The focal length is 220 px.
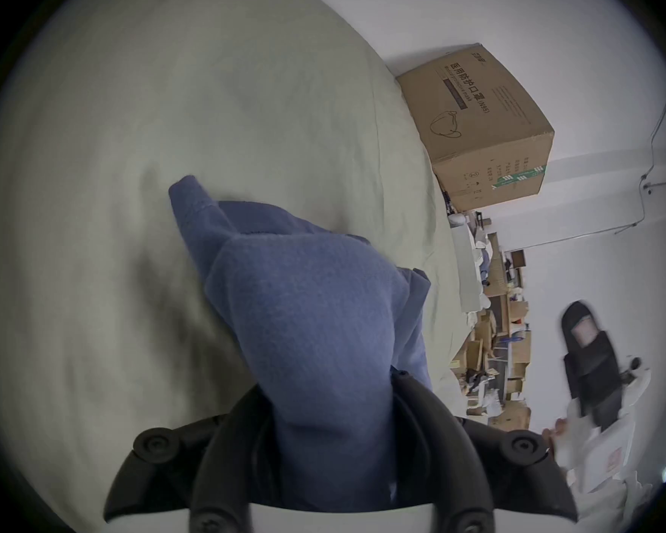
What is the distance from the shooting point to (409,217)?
313mm

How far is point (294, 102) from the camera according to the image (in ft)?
0.511

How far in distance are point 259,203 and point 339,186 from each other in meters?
0.092

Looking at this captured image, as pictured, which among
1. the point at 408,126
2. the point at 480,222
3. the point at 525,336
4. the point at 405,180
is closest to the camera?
the point at 405,180

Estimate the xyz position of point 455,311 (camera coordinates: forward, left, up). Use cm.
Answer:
(48.5, -31.1, -11.4)

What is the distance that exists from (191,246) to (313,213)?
0.092m

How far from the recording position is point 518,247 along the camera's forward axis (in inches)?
77.39

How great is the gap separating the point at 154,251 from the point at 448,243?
0.623m

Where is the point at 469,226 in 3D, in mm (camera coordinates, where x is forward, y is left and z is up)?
(1020, -752, 223)

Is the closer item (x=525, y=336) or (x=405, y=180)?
(x=405, y=180)

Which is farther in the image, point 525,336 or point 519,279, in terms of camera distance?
point 519,279

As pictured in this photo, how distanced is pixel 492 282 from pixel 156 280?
1.795 m

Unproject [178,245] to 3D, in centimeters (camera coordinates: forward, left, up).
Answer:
(8.1, 7.0, 1.0)

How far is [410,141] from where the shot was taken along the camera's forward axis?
1.541ft

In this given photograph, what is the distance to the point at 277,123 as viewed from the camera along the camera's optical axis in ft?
0.451

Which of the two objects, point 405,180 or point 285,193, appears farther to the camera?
point 405,180

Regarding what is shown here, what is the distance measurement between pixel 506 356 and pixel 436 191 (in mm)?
2398

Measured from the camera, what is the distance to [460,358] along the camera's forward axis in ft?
3.374

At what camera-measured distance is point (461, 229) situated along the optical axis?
0.608 metres

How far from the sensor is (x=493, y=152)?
1.728 feet

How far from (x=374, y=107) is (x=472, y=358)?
1.366 metres

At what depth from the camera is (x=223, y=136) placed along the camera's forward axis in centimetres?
10.3

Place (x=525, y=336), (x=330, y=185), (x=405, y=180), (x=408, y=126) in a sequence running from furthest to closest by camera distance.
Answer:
(x=525, y=336) > (x=408, y=126) > (x=405, y=180) > (x=330, y=185)
